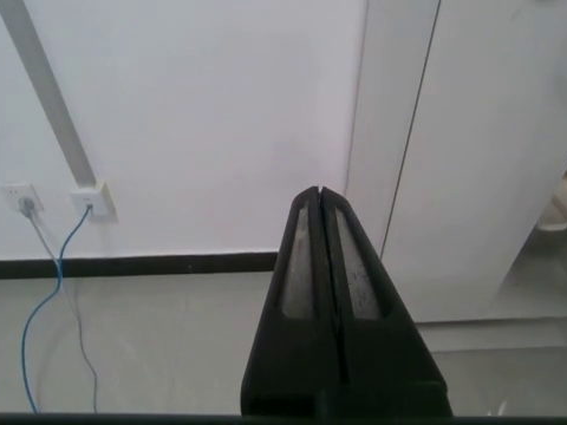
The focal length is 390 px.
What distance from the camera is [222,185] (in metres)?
0.805

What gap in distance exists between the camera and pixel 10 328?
853 mm

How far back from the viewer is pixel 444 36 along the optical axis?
387 mm

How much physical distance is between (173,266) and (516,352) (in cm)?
81.2

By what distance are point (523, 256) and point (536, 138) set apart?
45.9 centimetres

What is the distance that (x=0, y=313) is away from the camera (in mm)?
874

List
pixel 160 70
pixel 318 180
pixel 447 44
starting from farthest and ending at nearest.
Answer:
pixel 318 180 > pixel 160 70 > pixel 447 44

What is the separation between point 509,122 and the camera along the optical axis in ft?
1.506

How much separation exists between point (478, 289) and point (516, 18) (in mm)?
468

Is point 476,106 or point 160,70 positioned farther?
point 160,70

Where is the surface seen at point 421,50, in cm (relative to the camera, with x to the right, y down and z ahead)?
(14.1, -16.7, 39.5)

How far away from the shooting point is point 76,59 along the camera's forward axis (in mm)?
629

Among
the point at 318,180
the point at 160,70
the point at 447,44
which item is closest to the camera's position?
the point at 447,44

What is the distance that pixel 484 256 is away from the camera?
0.624 m

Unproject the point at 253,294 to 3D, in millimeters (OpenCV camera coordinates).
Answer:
(-73, 196, 918)

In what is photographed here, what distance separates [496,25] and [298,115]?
38.0cm

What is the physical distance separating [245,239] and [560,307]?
675 millimetres

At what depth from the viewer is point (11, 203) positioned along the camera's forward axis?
0.795 metres

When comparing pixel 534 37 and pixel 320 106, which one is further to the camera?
pixel 320 106

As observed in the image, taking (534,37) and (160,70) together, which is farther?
(160,70)

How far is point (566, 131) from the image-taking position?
47.4cm

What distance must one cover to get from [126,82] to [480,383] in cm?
90.2

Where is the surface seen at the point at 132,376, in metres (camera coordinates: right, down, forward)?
(-0.311, 0.337, 0.788)
